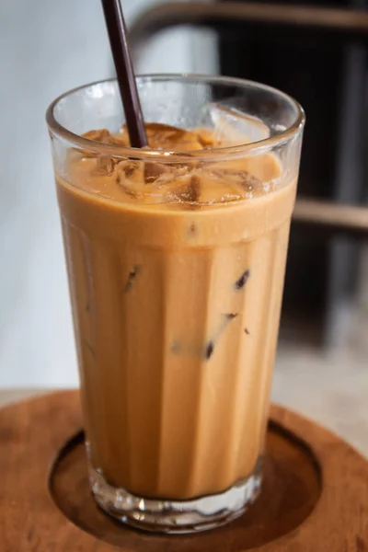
### Roughly how far is the creamy beige drink at 176,289 from the ice cube at 235,125 in the actual scene?
8 centimeters

### Does a 3 centimeters opening suffice to grasp the creamy beige drink at 176,289 across its width? (yes/no)
no

### Need the creamy beige drink at 176,289's length.
16 centimeters

### Which is nearer to the camera, would you say: the ice cube at 235,125 or the glass rim?
the glass rim

### The glass rim vs the glass base: which is larger in real life?
the glass rim

### Can you tell how far the creamy beige drink at 176,289 is from the camera?
38 centimeters

